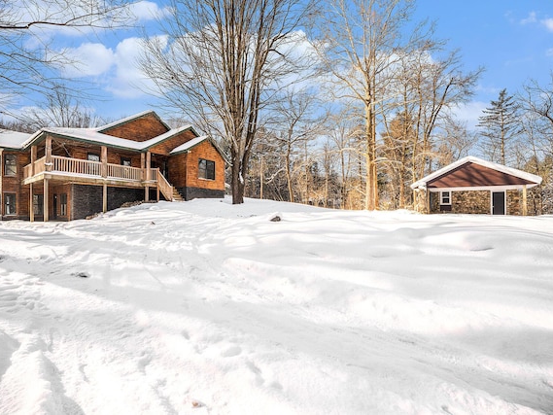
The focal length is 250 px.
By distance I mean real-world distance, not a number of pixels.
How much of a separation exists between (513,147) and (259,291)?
32671 mm

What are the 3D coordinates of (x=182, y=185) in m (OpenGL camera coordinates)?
(-6.89, 1.62, -18.26)

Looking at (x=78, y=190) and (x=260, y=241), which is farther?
(x=78, y=190)

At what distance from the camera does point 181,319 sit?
2.59 meters

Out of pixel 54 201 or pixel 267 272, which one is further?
pixel 54 201

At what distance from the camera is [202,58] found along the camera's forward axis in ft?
42.3

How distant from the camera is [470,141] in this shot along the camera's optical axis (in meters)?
23.5

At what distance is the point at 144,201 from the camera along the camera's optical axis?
52.0 ft

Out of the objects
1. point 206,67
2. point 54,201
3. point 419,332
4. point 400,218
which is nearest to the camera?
point 419,332

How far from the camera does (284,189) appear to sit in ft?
123

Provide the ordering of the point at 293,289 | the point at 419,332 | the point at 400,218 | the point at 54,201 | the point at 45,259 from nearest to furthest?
the point at 419,332
the point at 293,289
the point at 45,259
the point at 400,218
the point at 54,201

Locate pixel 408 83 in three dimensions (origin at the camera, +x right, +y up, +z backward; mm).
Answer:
(7910, 7467, -15551)

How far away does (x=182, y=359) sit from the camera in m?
1.93

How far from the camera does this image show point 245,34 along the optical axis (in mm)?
13261

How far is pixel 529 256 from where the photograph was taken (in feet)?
11.9

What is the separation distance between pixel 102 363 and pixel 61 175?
14.8m

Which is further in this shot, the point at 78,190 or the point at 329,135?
the point at 329,135

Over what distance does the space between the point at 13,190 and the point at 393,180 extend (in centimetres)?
3144

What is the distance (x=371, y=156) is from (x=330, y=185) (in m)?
23.1

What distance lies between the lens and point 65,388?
1.53m

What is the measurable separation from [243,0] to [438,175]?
53.6 ft

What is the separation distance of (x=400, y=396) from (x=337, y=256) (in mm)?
2864

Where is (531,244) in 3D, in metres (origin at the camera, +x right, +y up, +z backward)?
(3.73, -0.54, -3.86)
